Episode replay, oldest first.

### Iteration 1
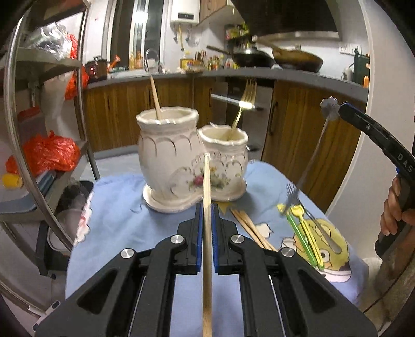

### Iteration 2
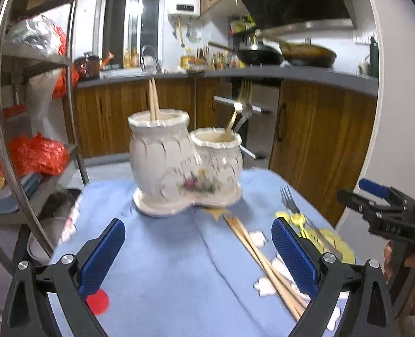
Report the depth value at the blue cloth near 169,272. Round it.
The camera is 19 centimetres from the blue cloth near 169,272.

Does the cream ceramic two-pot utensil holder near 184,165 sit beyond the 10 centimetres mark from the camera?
yes

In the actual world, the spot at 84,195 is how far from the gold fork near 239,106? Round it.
Around 33 centimetres.

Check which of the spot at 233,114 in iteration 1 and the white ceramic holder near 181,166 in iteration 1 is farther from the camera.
The spot at 233,114 in iteration 1 is the more distant one.

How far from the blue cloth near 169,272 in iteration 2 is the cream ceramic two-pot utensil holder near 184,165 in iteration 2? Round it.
About 14 centimetres, straight-line.

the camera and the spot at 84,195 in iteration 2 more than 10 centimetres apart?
yes

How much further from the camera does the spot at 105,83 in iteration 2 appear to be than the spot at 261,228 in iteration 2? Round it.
About 94 centimetres.

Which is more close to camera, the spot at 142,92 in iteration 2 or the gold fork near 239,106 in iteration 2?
The gold fork near 239,106 in iteration 2 is in front.

